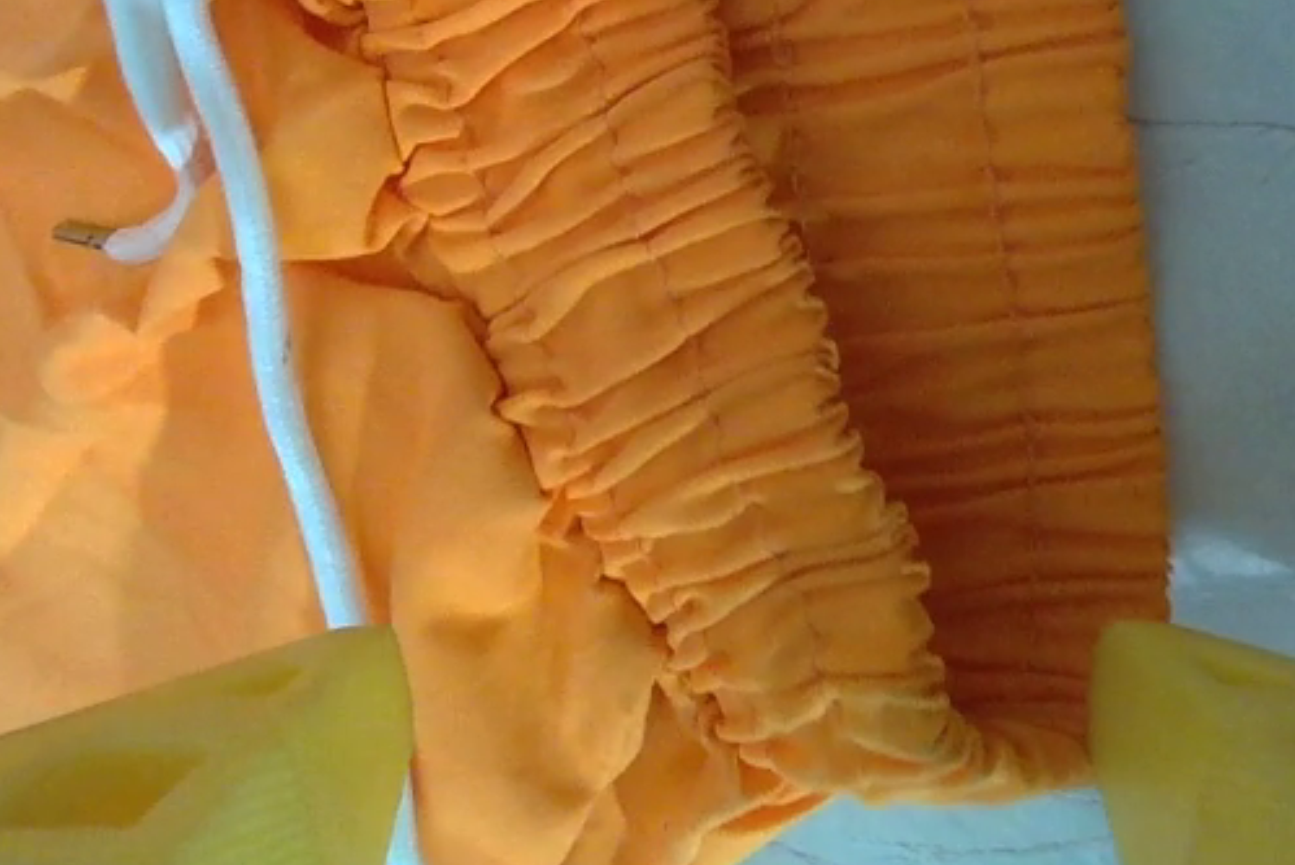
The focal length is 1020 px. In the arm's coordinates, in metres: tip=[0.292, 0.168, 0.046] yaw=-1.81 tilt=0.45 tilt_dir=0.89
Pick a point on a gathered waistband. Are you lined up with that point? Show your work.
Gathered waistband: at (689, 344)
Where the gripper would land: (775, 633)
Gap right in the image: about -0.011 m
Gap up in the image: about 0.027 m
Image right, in the arm's axes = (cos(yaw), sin(yaw)) = (cos(-1.81), sin(-1.81)) = (-0.237, -0.972)
Image up, in the arm's axes = (-sin(yaw), cos(yaw)) = (0.972, -0.237)
Move = gap right * image right + gap up * image up = -0.011 * (-0.237, -0.972) + 0.027 * (0.972, -0.237) = (0.029, 0.004) m
Goal = tip + move = (0.292, 0.168) + (0.029, 0.004) = (0.321, 0.172) m
Distance to move = sqrt(0.029^2 + 0.004^2) = 0.029 m
Lined up (within 0.02 m)? 0.029 >= 0.02, so no
